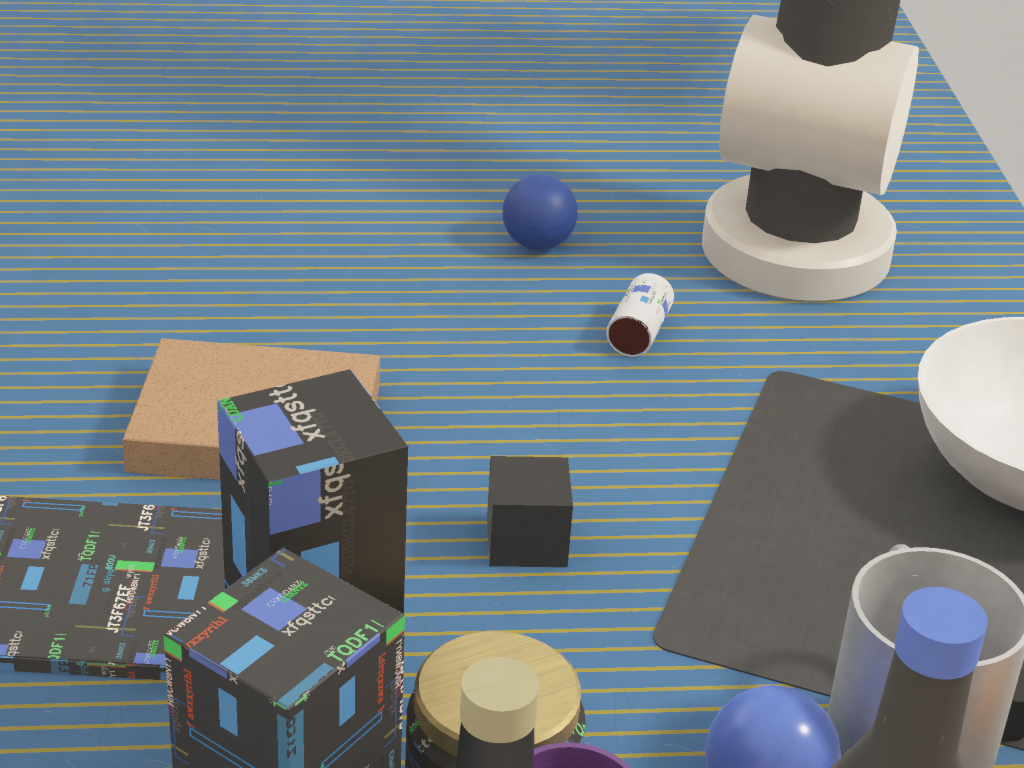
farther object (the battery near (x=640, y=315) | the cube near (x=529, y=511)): the battery
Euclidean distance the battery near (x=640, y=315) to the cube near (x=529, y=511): 25 cm
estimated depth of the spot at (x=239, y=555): 95 cm
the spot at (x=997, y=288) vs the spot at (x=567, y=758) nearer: the spot at (x=567, y=758)
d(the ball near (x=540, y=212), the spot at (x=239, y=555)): 54 cm
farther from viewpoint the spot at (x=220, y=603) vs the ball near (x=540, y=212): the ball near (x=540, y=212)
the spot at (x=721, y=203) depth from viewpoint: 146 cm
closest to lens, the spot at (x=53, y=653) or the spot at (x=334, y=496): the spot at (x=334, y=496)
